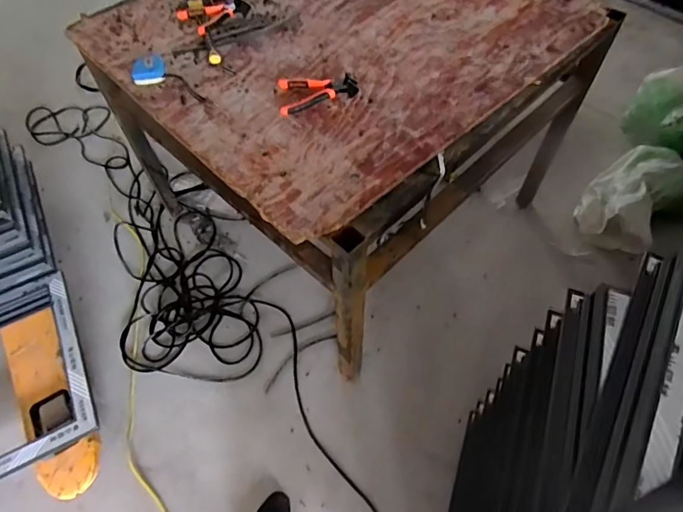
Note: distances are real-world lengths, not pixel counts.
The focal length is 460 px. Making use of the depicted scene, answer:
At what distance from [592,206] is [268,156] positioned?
1163mm

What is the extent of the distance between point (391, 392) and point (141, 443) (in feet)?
2.437

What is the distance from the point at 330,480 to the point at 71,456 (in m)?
0.692

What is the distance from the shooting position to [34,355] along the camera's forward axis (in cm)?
136.5

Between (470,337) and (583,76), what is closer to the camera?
(583,76)

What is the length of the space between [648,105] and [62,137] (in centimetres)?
234.0

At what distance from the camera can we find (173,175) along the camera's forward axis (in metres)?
1.855

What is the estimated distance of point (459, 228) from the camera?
66.64 inches

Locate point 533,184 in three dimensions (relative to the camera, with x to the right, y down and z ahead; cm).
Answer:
(70.3, -26.0, 167.6)

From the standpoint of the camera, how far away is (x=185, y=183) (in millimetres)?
1796

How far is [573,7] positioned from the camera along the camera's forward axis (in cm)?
110.9

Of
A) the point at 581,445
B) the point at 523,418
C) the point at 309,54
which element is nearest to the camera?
the point at 581,445

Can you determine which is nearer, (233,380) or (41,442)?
(41,442)

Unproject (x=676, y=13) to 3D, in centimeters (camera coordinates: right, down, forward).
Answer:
(162.6, -117.6, 222.0)

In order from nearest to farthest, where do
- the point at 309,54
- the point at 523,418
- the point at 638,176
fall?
the point at 523,418, the point at 309,54, the point at 638,176

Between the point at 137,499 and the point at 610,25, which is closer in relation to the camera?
the point at 610,25

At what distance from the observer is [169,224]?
1.725 meters

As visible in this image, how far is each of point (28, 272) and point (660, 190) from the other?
2.047 meters

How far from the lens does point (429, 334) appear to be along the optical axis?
57.43 inches

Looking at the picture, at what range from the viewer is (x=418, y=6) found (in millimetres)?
1136

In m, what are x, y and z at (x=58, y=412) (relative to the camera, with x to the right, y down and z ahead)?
(-0.821, 0.453, 1.329)

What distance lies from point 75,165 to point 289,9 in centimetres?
124.8

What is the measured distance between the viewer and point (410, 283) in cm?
151.1
